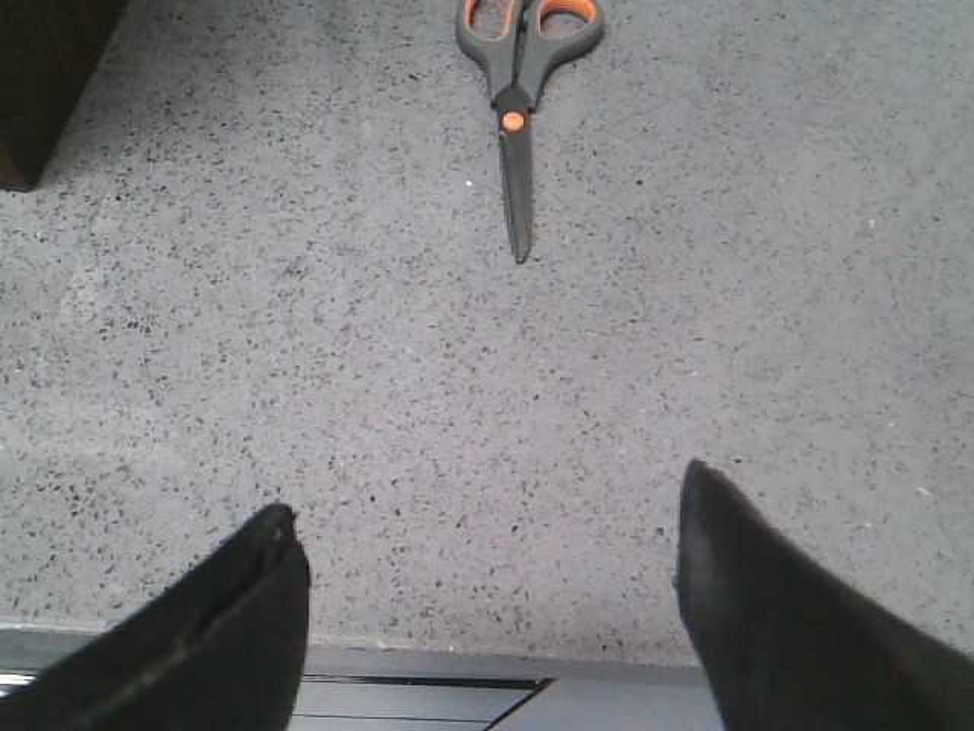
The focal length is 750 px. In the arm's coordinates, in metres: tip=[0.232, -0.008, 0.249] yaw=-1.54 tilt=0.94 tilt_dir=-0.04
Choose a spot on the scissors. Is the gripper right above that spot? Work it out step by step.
Scissors: pixel (519, 93)
Going straight down, the gripper lands at: (457, 701)
Offset right in the picture ≈ 0.028 m
Offset up in the picture ≈ 0.274 m
Picture right, in the arm's axes = (cos(yaw), sin(yaw)) = (cos(-1.54), sin(-1.54)) = (0.031, -1.000)
Picture up, in the arm's axes = (-sin(yaw), cos(yaw)) = (1.000, 0.031)
Move = offset right × picture right + offset up × picture up = 0.028 × (0.031, -1.000) + 0.274 × (1.000, 0.031) = (0.275, -0.020) m
New position = tip + move = (0.232, -0.008) + (0.275, -0.020) = (0.507, -0.028) m
Distance to move = √(0.275² + (-0.020)²) = 0.276 m
Lined up (within 0.02 m)? 0.276 ≥ 0.02, so no
